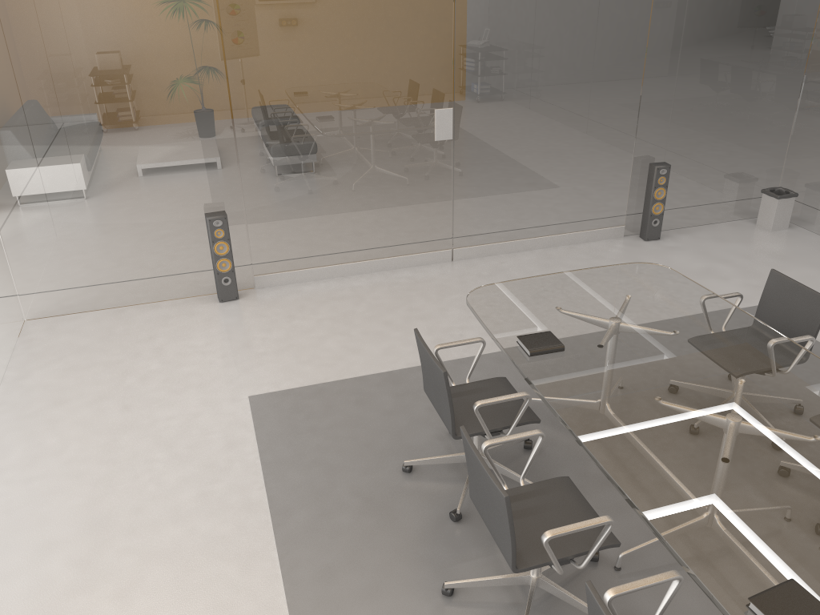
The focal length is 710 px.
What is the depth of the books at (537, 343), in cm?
344.3
